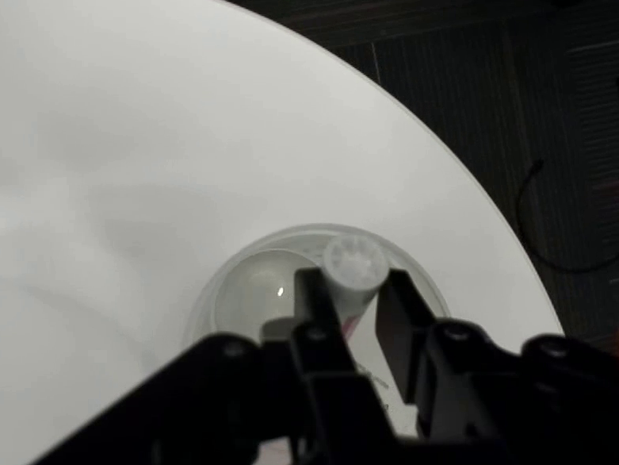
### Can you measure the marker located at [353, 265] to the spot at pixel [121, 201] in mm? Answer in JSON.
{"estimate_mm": 161}

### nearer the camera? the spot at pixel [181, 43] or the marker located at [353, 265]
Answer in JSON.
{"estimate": "marker located at [353, 265]"}

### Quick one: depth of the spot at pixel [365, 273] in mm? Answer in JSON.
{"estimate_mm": 161}

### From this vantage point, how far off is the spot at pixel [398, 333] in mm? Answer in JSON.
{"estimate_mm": 143}

